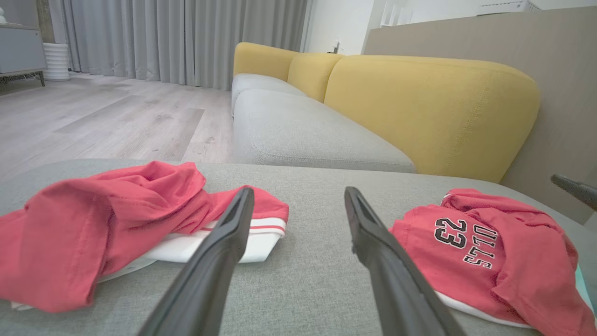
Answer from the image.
distance from camera to the spot at pixel (239, 240) = 3 inches
the grey sofa seat @ (298, 130) z distance from camera = 29 inches
the wooden floor @ (116, 112) depth value = 66 inches
range the wooden floor @ (116, 112) to the spot at pixel (239, 240) = 85 inches
nearer the camera, the spot at pixel (111, 24) or the spot at pixel (448, 142) = The spot at pixel (448, 142)
